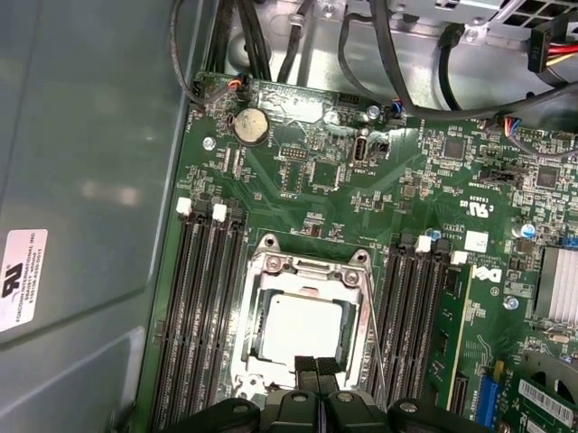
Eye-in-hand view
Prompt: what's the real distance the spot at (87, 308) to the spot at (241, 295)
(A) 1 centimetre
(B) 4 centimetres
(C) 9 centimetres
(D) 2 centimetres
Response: C

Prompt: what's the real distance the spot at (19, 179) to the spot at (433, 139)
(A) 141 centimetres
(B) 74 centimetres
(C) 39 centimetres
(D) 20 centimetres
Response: D

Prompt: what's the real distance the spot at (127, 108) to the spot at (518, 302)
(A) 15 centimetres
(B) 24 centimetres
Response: B

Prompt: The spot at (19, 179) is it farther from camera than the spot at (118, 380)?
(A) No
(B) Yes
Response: A

